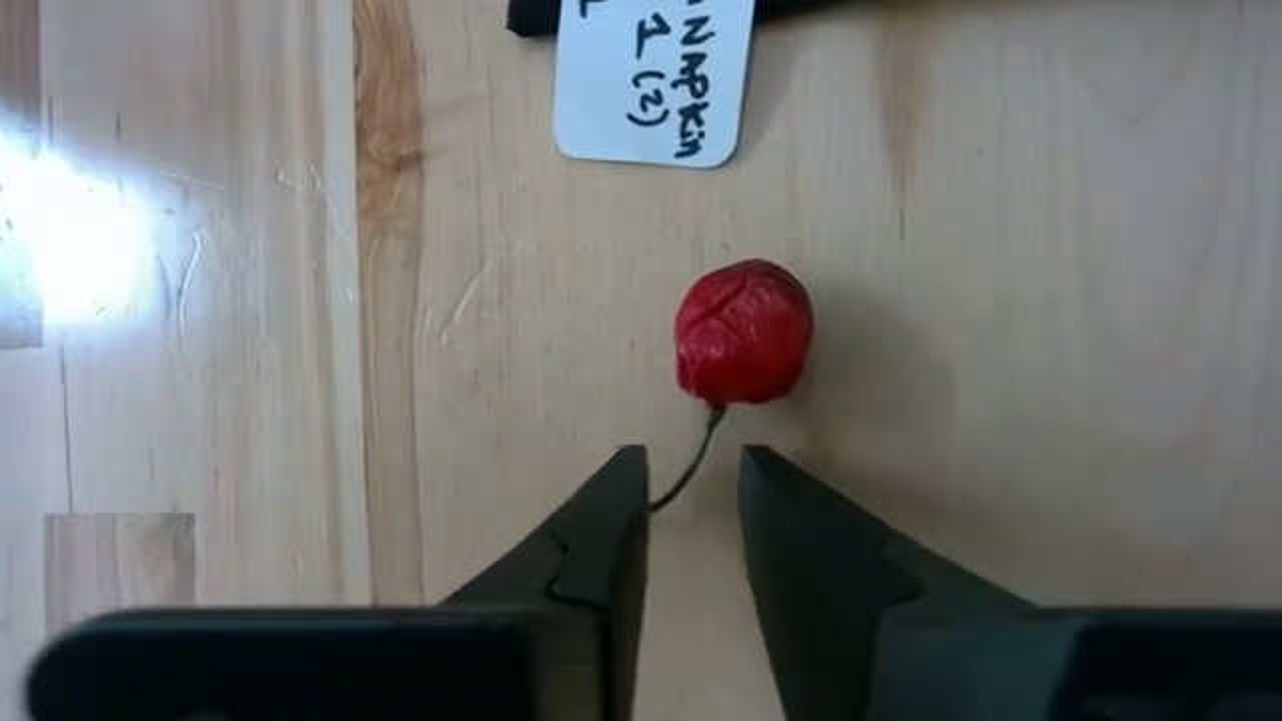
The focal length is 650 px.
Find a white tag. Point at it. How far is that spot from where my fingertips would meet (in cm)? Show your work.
Where the fingertips would meet: at (705, 480), depth ≈ 11.0 cm
White tag: at (652, 53), depth ≈ 11.8 cm
Forward = object depth − fingertip depth = 11.8 − 11.0 = 0.8 cm
Right of the fingertips ≈ -0.9 cm
Down from the fingertips ≈ -7.6 cm
Distance = √(forward² + right² + down²) = √(0.8² + (-0.9)² + (-7.6)²) = 7.7 cm
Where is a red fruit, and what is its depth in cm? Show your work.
Position in the image: (746, 317)
Opposite edges: (744, 263), (744, 401)
Size in the image = 401 − 263 = 138 px
Physical size ≈ 2.2 cm
Depth = focal length × physical size ÷ size in the image = 650 × 2.2 ÷ 138 = 10.4 cm
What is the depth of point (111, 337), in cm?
15.1
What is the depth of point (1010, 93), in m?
0.106
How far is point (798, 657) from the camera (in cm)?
7.7
